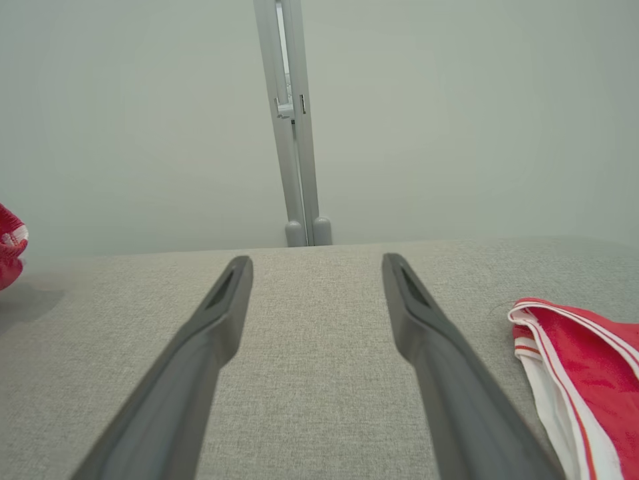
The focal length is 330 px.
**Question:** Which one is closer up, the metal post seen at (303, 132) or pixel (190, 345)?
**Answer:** pixel (190, 345)

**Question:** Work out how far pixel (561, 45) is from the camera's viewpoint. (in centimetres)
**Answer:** about 55.3 cm

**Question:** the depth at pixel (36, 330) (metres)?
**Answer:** about 0.305 m

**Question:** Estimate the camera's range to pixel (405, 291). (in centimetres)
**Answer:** about 9.3 cm

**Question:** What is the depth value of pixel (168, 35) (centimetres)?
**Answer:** about 55.0 cm

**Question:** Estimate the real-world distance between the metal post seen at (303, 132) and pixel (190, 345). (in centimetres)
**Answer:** about 60.7 cm

